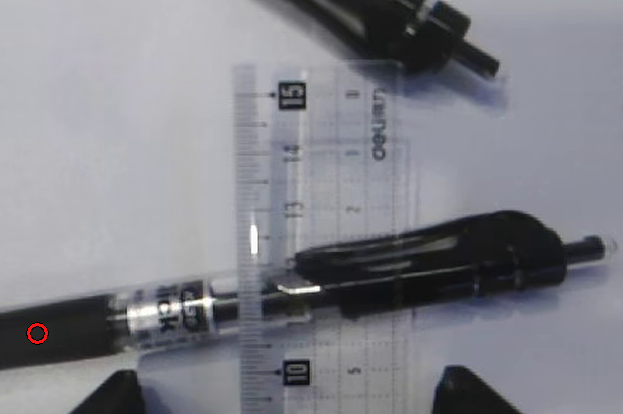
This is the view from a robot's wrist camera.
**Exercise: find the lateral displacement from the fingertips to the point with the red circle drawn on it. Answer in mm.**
left 46 millimeters

